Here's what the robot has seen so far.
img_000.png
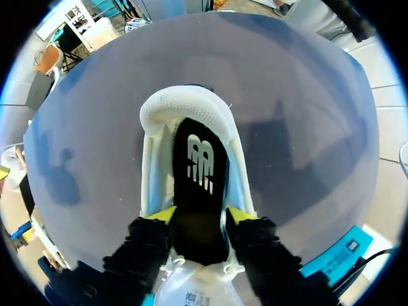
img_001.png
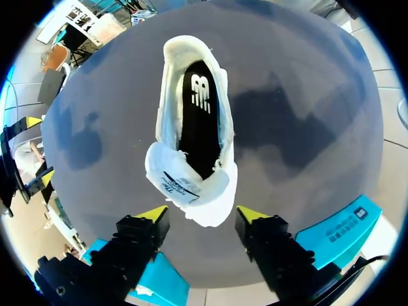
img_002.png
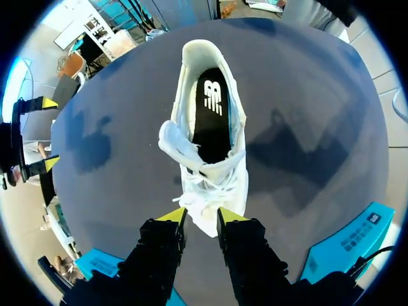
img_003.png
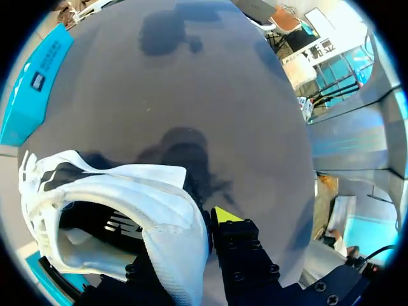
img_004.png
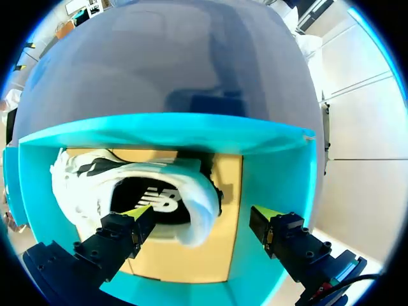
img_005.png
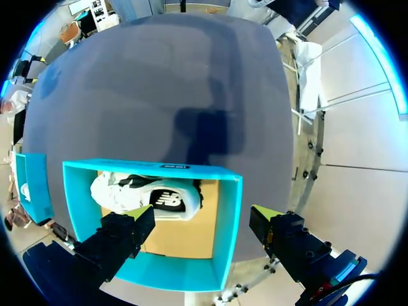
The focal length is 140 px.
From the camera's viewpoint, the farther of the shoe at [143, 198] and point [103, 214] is point [103, 214].
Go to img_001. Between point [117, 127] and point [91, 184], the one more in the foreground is point [117, 127].
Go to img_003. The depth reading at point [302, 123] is 0.234 m.
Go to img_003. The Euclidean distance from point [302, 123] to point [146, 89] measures 0.320 m.
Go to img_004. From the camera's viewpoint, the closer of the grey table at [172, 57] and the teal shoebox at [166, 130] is the teal shoebox.
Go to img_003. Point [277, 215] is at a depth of 0.211 m.
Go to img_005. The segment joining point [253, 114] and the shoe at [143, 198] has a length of 0.340 m.
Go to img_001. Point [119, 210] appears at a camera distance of 0.304 m.
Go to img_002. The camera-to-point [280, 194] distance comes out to 0.218 m.
